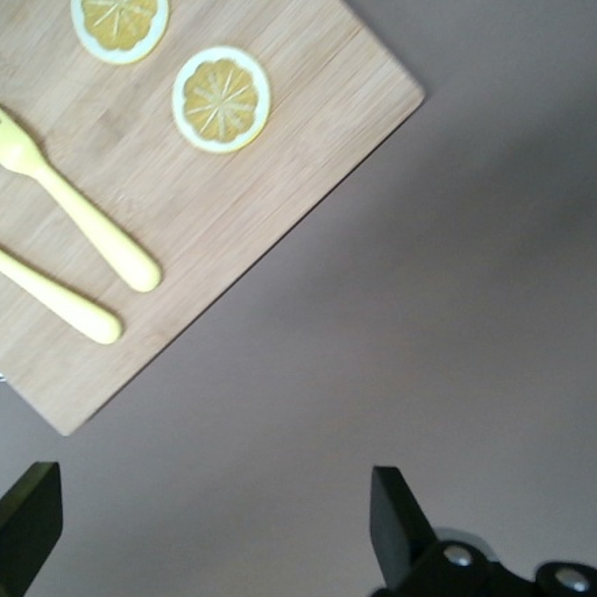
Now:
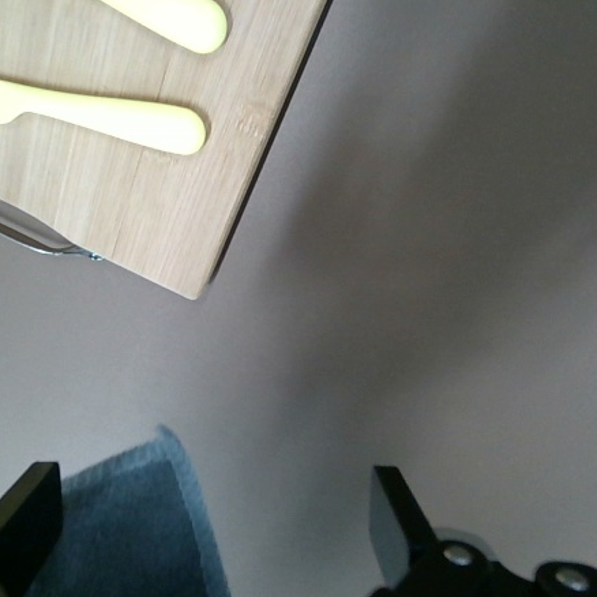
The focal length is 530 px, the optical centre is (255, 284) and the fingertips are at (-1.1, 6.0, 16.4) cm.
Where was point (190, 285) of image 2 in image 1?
[66, 425]
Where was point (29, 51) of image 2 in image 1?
[17, 231]
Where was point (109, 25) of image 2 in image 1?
[81, 244]
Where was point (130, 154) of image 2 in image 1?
[59, 324]
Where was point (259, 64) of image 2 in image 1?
[171, 310]
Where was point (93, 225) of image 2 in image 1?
[10, 357]
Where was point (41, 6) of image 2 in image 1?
[39, 211]
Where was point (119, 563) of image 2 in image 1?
out of view
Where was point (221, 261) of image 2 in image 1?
[94, 415]
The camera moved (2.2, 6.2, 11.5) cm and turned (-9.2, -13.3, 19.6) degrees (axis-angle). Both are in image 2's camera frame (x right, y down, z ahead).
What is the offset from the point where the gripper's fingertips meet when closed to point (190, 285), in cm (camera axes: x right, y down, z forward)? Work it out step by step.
Same point in image 1: (66, 425)
Lens distortion: small
Corrected for the turn = (66, 425) rotated by (9.2, 13.3, -19.6) degrees = (237, 365)
Disparity in y = 365 - 285 = 80 px
Pixels from centre = 365 - 284 = 81 px
Depth = (focal length * move down - pixels from centre * move ahead) / disparity = (530 * 6.2 - 81 * 11.5) / 80 = (3286 - 931.5) / 80 = 2354.5 / 80 = 29.4 cm
Right of the camera = (x - centre x) * depth / focal length = (190 - 255) * 29.4 / 530 = -3.6 cm
Down from the camera = (y - centre y) * depth / focal length = (285 - 284) * 29.4 / 530 = 0.1 cm
From the fingertips = (right, down, depth) - fingertips = (-3.6, 0.1, 29.4) - (-1.1, 6.0, 16.4) = (-2.5, -5.9, 13.0) cm
Would closing now pinch that exact spot? no
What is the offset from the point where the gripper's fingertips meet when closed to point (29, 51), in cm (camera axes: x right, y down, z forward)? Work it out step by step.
Same point in image 1: (17, 231)
Lens distortion: small
Corrected for the turn = (17, 231) rotated by (9.2, 13.3, -19.6) degrees = (131, 211)
Disparity in y = 211 - 51 = 160 px
Pixels from centre = 211 - 284 = -73 px
Depth = (focal length * move down - pixels from centre * move ahead) / disparity = (530 * 6.2 - (-73) * 11.5) / 160 = (3286 - (-839.5)) / 160 = 4125.5 / 160 = 25.8 cm
Right of the camera ≈ -11.2 cm
Down from the camera ≈ -11.5 cm
From the fingertips = (right, down, depth) - fingertips = (-11.2, -11.5, 25.8) - (-1.1, 6.0, 16.4) = (-10.1, -17.5, 9.4) cm
Would closing now pinch that exact spot? no
